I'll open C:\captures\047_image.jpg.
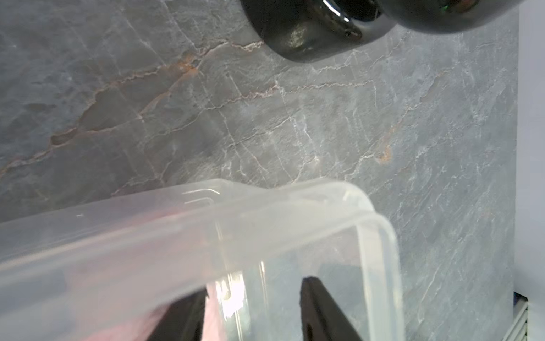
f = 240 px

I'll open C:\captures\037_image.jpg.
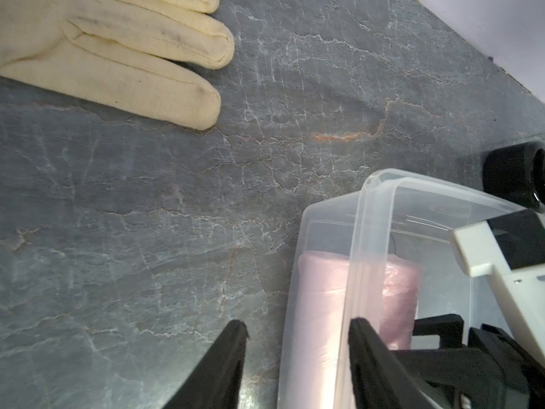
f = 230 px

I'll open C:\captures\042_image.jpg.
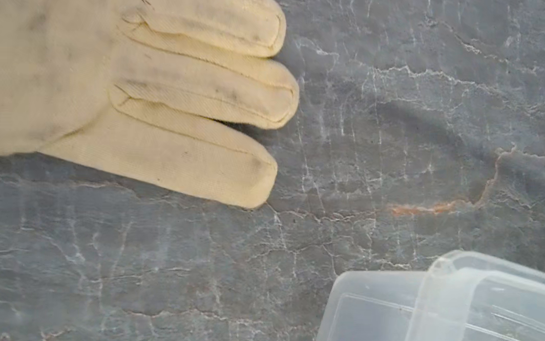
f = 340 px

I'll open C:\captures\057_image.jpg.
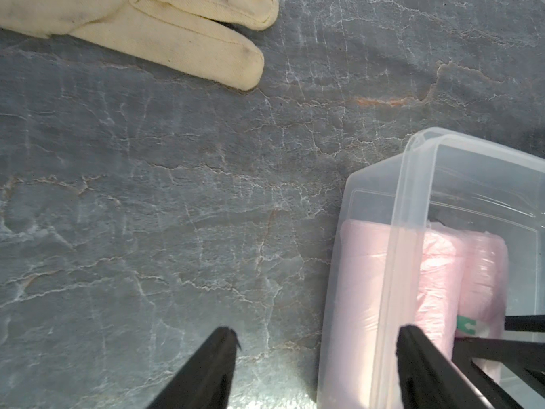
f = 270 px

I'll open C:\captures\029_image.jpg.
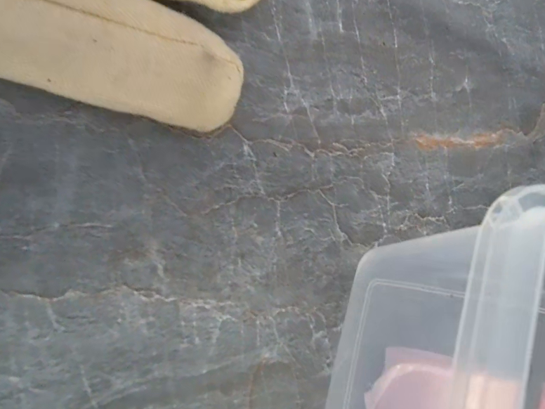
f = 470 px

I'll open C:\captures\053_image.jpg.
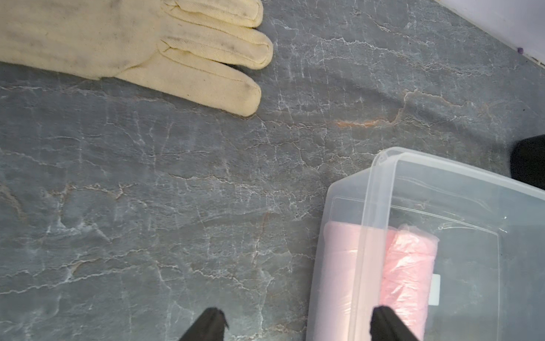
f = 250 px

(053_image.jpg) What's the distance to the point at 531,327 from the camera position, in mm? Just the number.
289
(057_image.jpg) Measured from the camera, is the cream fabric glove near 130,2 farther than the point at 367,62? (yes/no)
no
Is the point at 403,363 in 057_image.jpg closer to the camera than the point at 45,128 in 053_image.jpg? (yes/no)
yes
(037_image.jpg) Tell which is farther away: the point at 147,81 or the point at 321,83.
point at 321,83
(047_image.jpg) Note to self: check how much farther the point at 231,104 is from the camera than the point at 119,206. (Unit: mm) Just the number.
24
